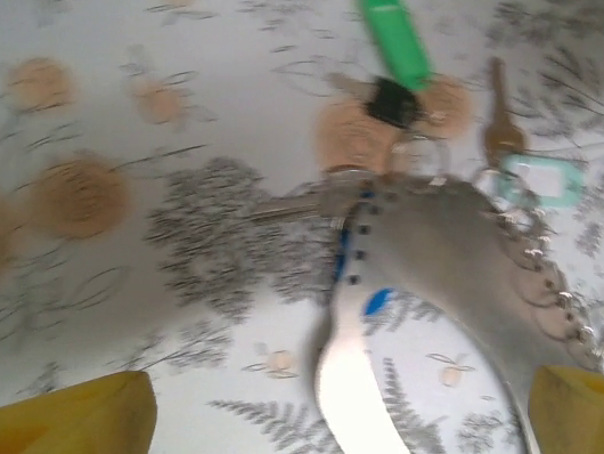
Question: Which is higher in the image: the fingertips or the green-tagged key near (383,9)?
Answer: the green-tagged key near (383,9)

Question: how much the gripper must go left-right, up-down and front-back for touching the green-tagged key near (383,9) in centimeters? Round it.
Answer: right 2 / up 7 / forward 14

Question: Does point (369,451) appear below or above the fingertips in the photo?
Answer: below

